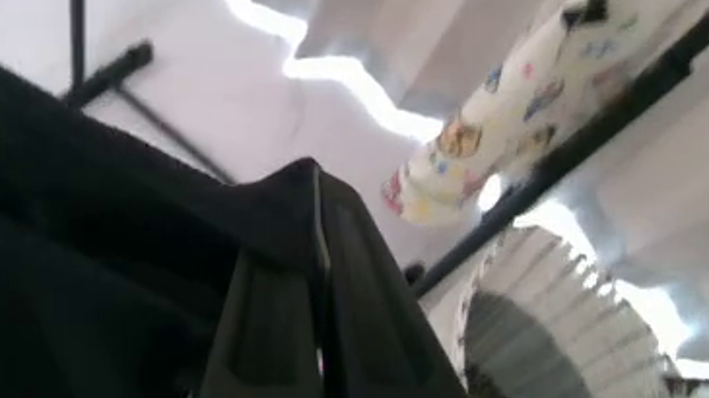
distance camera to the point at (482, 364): 102.9 cm
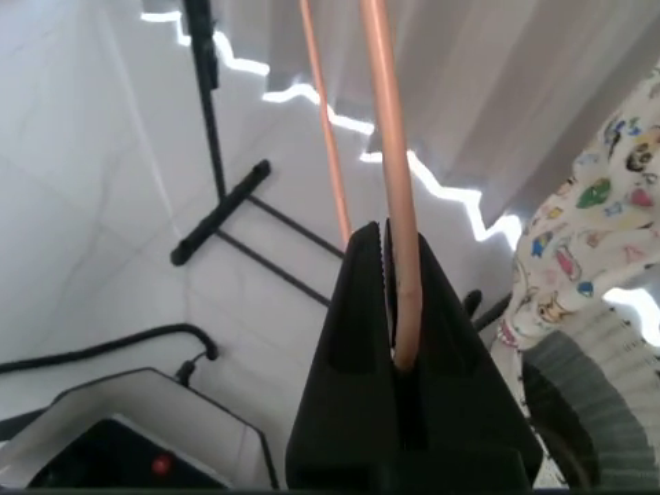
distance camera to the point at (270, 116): 140.4 cm
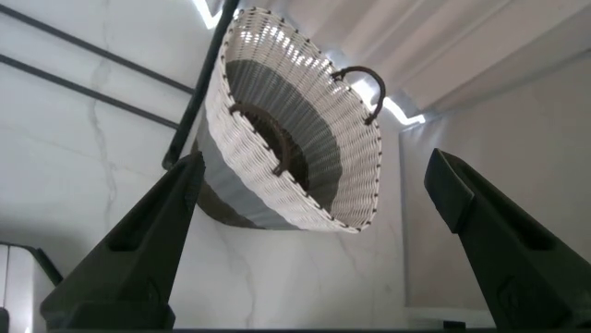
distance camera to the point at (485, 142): 112.6 cm
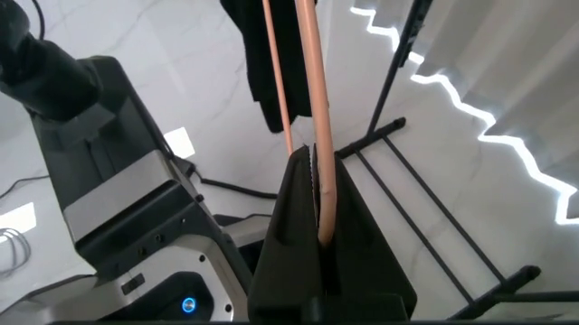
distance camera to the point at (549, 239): 102.2 cm
